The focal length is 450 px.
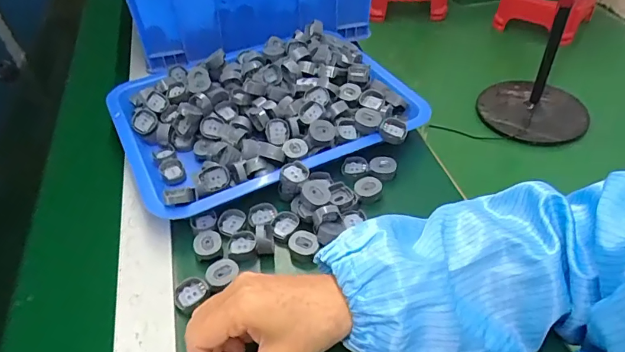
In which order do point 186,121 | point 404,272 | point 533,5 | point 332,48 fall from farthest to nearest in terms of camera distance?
point 533,5
point 332,48
point 186,121
point 404,272

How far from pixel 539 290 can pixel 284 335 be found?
187mm

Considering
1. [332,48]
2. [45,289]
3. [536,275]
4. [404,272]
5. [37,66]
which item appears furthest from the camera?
[37,66]

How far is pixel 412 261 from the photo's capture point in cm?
30.3

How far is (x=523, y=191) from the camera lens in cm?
37.3

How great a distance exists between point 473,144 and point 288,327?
1.454 metres

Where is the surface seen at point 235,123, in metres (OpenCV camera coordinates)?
(-0.089, -0.061, 0.526)

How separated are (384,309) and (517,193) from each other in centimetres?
16.7

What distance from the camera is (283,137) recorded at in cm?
49.4

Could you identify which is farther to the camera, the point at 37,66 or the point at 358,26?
the point at 37,66

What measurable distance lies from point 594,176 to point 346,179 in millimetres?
1552

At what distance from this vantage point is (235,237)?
0.428 m

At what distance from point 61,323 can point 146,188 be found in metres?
0.140

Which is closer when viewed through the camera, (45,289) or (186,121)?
(45,289)

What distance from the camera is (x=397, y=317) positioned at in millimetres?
291

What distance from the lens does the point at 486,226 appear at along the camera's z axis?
356 millimetres

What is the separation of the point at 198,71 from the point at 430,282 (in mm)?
396

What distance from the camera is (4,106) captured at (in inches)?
48.76

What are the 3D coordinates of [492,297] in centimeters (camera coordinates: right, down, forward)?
(13.5, 9.2, 34.0)

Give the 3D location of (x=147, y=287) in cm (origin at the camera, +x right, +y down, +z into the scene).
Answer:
(-14.6, 9.9, 40.1)

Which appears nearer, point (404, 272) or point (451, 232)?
point (404, 272)

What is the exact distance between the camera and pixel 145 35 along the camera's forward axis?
2.033 ft

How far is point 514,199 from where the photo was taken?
14.91 inches
